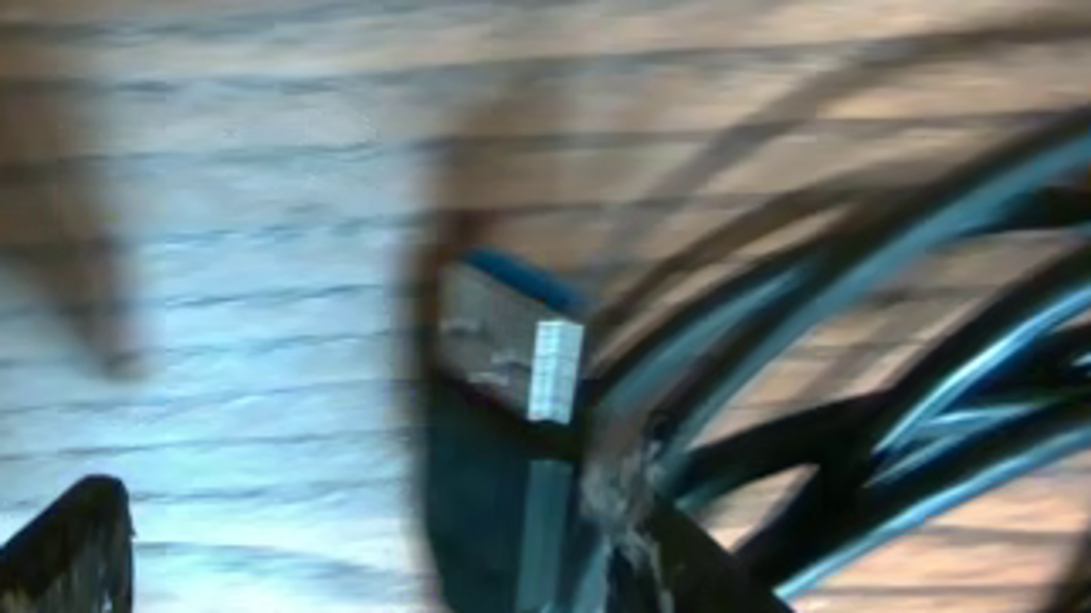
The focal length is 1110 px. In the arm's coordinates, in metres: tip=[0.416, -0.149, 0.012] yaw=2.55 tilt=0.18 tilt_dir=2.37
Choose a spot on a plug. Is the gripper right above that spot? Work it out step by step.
Plug: at (506, 323)
Going straight down, the gripper lands at: (345, 398)
Offset right in the picture ≈ 0.014 m
Offset up in the picture ≈ 0.011 m
Picture right, in the arm's axes = (cos(yaw), sin(yaw)) = (cos(2.55), sin(2.55)) = (-0.830, 0.558)
Picture up, in the arm's axes = (-sin(yaw), cos(yaw)) = (-0.558, -0.830)
Move = offset right × picture right + offset up × picture up = 0.014 × (-0.830, 0.558) + 0.011 × (-0.558, -0.830) = (-0.018, -0.001) m
Target = tip + move = (0.416, -0.149) + (-0.018, -0.001) = (0.398, -0.150) m
Length of the move = √((-0.018)² + (-0.001)²) = 0.018 m
Lined up (within 0.02 m)? 0.018 < 0.02, so yes
